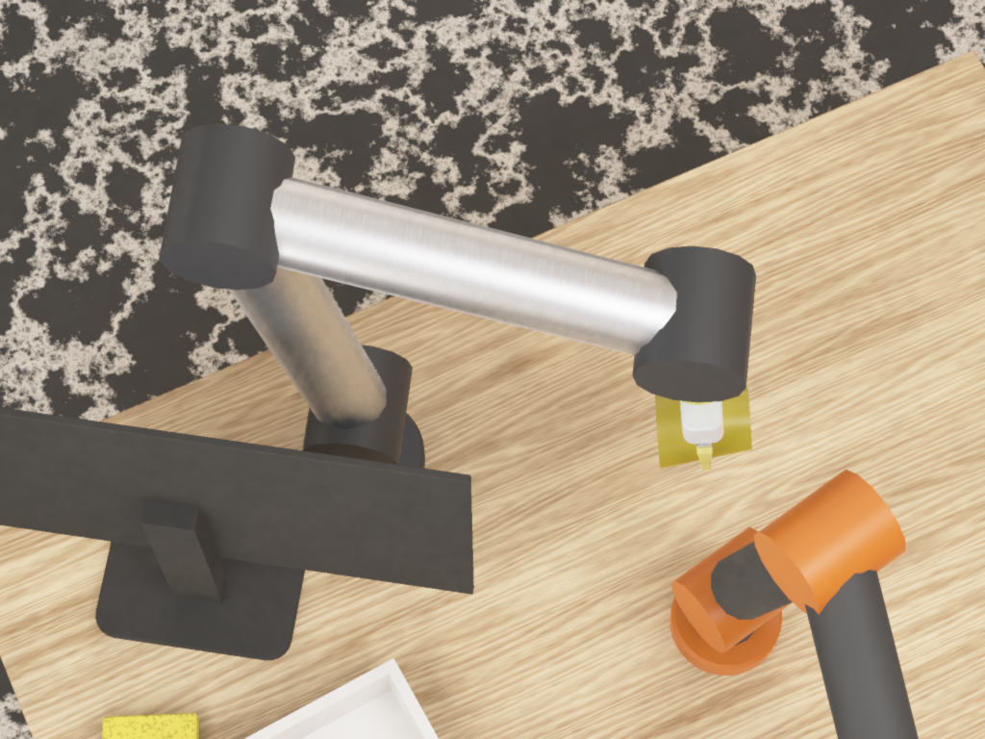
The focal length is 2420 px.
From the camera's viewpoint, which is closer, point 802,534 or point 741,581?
point 802,534

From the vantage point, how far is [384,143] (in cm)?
360.7

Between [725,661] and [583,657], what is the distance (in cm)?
15.8

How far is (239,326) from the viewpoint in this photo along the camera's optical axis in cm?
350.0

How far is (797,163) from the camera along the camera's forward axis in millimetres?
2882

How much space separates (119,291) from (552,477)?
1020 mm

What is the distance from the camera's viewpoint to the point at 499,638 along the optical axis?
8.766 feet

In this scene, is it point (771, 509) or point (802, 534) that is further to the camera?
point (771, 509)

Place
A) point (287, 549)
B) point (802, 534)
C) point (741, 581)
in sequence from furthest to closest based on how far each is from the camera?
1. point (287, 549)
2. point (741, 581)
3. point (802, 534)

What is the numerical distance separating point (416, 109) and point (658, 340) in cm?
151.8

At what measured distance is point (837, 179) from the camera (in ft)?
9.43

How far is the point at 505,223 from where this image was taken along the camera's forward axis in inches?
140.14

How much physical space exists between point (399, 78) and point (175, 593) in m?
1.22

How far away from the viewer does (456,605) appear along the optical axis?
8.810ft

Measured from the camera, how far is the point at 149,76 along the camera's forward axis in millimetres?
3648

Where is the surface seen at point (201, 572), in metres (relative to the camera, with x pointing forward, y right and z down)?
(2.566, -0.309, 0.215)

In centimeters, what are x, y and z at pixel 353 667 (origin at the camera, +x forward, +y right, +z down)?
(266.0, -15.3, 32.8)
